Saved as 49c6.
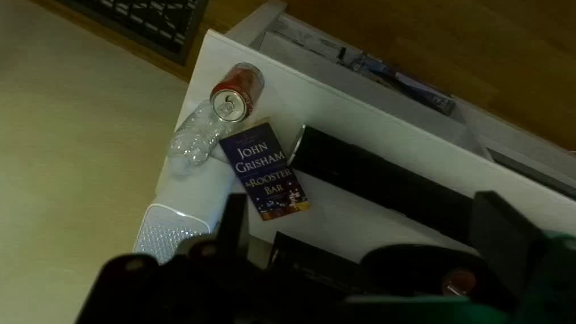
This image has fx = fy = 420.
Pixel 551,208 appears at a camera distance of 742 millimeters.
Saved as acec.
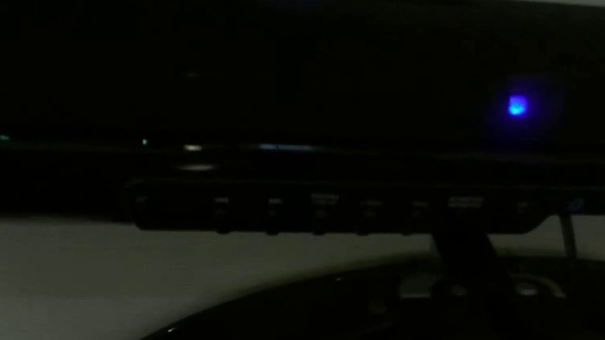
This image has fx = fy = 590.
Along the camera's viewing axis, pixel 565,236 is 266 millimeters out.
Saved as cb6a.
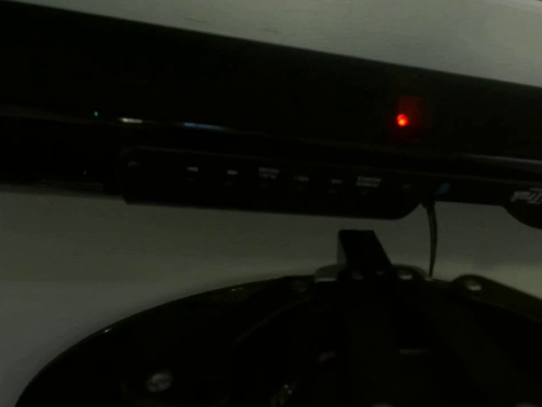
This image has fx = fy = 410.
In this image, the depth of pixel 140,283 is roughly 250 millimeters.
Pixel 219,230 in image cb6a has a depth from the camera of 247 millimeters.
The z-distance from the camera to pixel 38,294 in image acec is 267 millimeters.
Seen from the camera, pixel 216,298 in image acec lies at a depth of 275 millimeters.
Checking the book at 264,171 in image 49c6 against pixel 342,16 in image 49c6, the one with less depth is the book at 264,171 in image 49c6.
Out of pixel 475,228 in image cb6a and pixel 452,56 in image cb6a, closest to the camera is pixel 452,56 in image cb6a.
